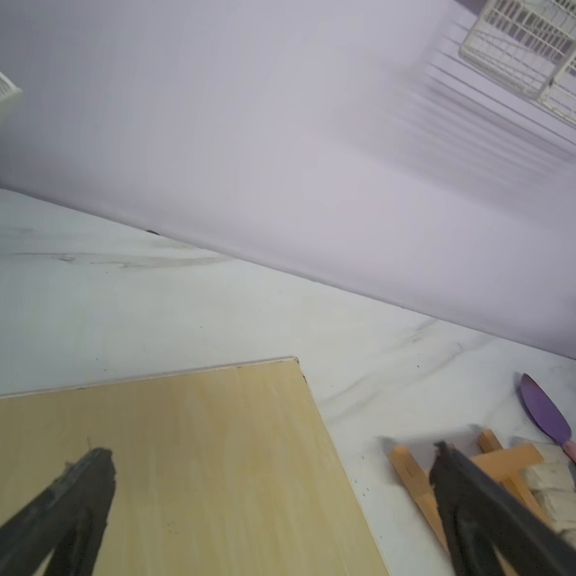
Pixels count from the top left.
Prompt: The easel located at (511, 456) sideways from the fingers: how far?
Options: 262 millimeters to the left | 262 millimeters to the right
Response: 262 millimeters to the right

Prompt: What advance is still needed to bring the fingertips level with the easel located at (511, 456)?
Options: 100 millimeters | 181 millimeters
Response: 181 millimeters

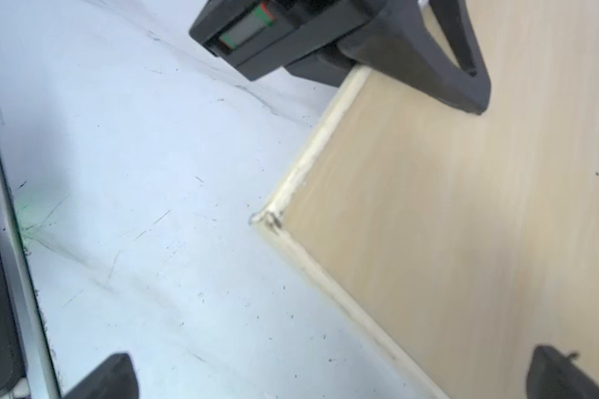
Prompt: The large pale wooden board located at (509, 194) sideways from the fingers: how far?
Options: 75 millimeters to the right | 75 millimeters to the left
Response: 75 millimeters to the right

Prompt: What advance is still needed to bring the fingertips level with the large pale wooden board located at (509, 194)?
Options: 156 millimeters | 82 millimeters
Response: 82 millimeters

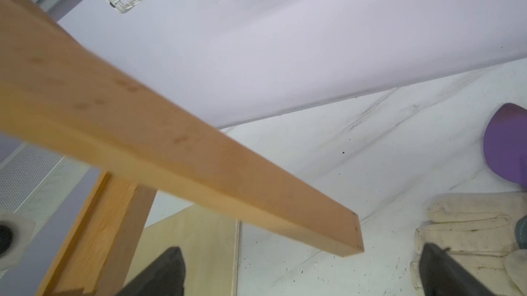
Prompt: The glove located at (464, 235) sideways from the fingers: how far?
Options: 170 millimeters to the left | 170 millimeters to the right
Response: 170 millimeters to the right

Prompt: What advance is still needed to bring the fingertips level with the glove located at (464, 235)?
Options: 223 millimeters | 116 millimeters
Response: 116 millimeters

